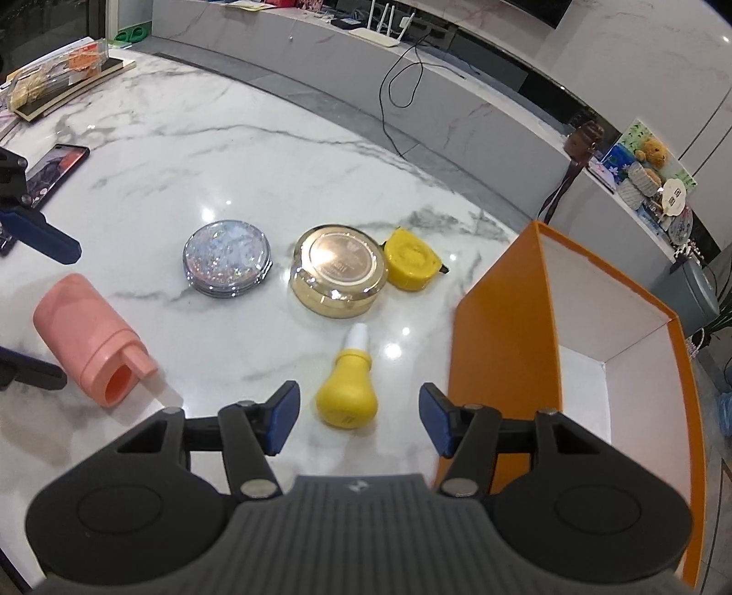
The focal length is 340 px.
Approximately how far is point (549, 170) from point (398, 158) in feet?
3.049

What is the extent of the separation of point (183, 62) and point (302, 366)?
1913 millimetres

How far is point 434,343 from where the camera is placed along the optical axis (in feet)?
0.896

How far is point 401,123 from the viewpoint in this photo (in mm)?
1217

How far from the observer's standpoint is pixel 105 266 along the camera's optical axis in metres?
0.222

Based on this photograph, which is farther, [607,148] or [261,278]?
[607,148]

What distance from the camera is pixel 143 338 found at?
8.15 inches

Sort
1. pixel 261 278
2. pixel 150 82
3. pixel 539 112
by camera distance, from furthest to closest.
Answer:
pixel 539 112, pixel 150 82, pixel 261 278

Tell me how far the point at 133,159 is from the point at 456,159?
46.40 inches

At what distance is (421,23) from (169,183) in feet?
4.487

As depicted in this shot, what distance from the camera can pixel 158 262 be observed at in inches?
9.41

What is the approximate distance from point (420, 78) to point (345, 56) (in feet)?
1.097

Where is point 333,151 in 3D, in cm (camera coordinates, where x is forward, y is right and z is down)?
(37.5, -3.2, -18.5)

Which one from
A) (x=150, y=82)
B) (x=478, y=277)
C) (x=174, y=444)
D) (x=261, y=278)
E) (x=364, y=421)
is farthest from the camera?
(x=150, y=82)

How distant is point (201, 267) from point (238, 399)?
0.101 meters

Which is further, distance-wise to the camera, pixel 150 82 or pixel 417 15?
pixel 417 15

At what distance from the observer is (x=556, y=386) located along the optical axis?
5.37 inches

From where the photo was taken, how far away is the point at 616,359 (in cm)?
30.1

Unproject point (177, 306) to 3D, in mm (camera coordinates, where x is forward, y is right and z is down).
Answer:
(226, -133, -2)

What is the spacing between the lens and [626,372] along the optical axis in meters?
0.282

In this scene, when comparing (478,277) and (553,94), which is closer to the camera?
(478,277)

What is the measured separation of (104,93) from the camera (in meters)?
0.346

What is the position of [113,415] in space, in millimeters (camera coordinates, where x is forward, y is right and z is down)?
(174, -161, 69)
